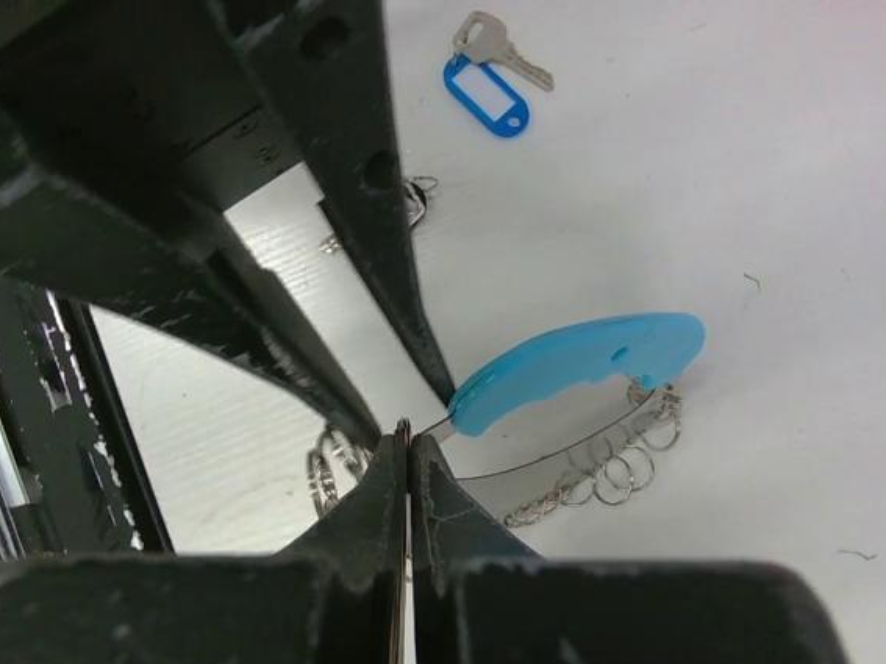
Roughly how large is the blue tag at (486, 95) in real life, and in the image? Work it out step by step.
Physical size ~ 4.7 cm
Edge pixels: (450, 60), (521, 130)
Size in the image = sqrt((521 - 450)**2 + (130 - 60)**2) = 100 px
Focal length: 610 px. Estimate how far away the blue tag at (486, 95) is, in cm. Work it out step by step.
Depth = focal length * physical size / size in the image = 610 * 4.7 / 100 = 28.7 cm
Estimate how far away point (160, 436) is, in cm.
30.0
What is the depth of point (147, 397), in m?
0.30
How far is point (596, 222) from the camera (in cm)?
28.7
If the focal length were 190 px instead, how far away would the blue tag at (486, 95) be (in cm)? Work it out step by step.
Depth = focal length * physical size / size in the image = 190 * 4.7 / 100 = 8.9 cm
